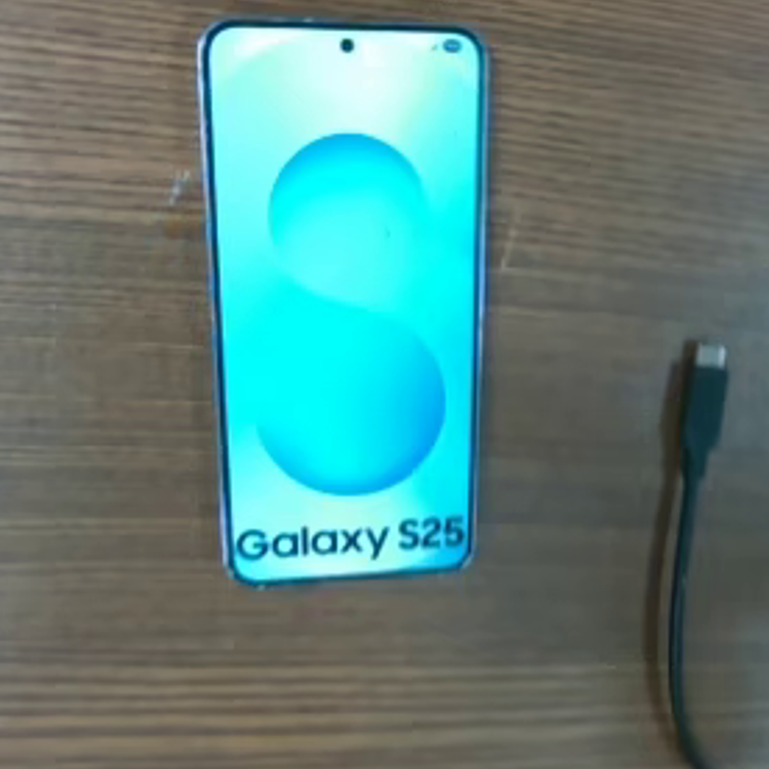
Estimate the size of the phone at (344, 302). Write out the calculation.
Physical size ≈ 14.3 cm
Edge pixels: (344, 26), (344, 575)
Size in the image = 575 - 26 = 549 px
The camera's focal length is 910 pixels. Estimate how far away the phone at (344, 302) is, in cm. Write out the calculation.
Depth = focal length * physical size / size in the image = 910 * 14.3 / 549 = 23.7 cm
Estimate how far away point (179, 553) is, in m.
0.251
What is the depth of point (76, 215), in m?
0.223
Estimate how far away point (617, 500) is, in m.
0.276
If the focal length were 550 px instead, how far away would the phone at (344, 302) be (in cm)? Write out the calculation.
Depth = focal length * physical size / size in the image = 550 * 14.3 / 549 = 14.3 cm
